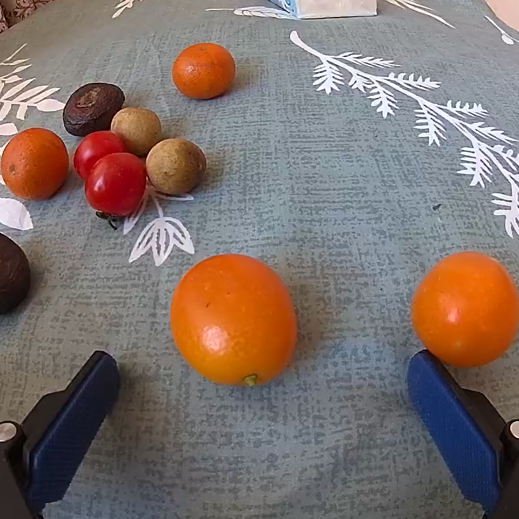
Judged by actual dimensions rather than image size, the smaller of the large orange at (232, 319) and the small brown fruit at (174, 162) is the small brown fruit.
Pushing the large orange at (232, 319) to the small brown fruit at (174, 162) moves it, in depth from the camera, farther
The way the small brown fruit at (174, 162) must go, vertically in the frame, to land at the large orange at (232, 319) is down.
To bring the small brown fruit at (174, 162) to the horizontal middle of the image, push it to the right.
